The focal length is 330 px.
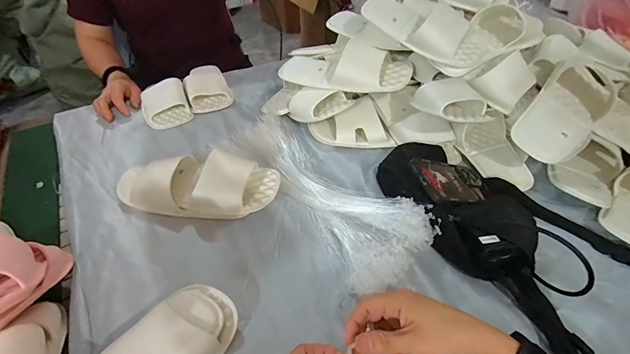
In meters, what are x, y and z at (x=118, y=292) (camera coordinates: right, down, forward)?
(-0.255, 0.150, 0.425)

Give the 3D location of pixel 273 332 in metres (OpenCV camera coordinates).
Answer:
(-0.049, 0.185, 0.389)

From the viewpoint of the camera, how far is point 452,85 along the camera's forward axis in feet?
1.886

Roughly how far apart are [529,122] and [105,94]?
82.4cm

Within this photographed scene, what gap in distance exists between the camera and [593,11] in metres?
0.885

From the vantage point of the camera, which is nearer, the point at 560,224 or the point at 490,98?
the point at 560,224

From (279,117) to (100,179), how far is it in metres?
0.348

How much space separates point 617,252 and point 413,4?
551mm

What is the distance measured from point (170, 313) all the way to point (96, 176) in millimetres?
350

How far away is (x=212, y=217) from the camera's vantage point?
20.08 inches

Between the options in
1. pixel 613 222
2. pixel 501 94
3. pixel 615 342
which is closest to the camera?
pixel 615 342

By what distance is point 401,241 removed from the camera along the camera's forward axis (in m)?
0.447

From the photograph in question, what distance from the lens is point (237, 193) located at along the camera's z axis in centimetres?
49.0

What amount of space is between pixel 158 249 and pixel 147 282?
0.178 feet

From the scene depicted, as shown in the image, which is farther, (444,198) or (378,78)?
(378,78)

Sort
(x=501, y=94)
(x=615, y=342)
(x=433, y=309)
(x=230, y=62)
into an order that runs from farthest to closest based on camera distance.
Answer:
(x=230, y=62), (x=501, y=94), (x=615, y=342), (x=433, y=309)

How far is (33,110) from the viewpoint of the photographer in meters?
1.986

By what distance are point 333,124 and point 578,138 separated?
412 mm

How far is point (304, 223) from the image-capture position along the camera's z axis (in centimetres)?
50.1

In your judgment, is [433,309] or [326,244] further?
[326,244]

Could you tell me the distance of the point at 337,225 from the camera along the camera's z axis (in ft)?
1.592

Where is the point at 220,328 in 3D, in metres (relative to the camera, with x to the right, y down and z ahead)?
(-0.104, 0.168, 0.361)

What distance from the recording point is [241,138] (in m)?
0.648
